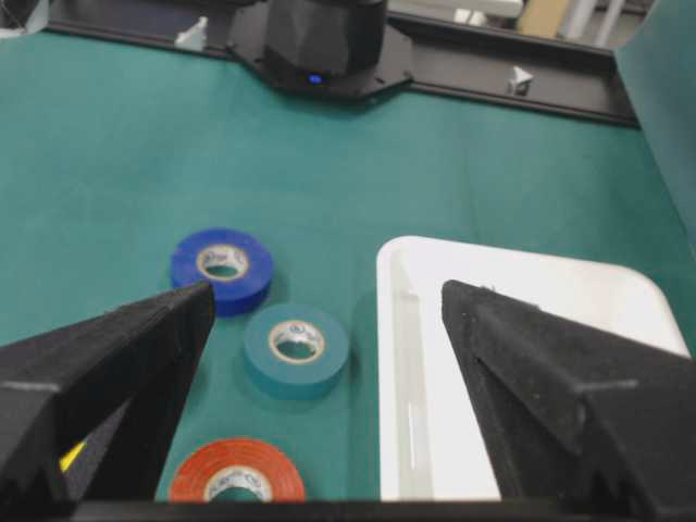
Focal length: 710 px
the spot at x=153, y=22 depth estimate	77 centimeters
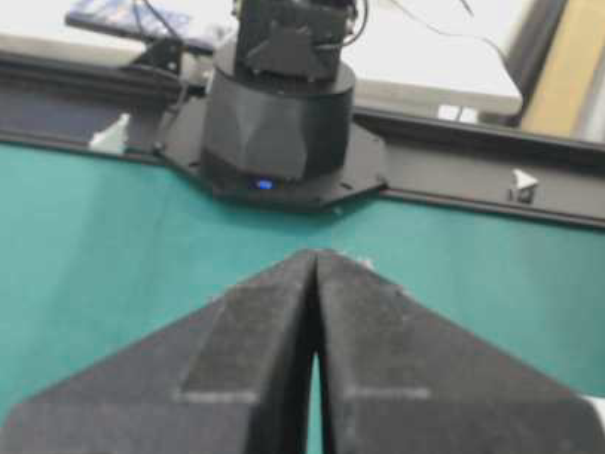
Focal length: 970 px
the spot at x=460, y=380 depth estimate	9 centimeters
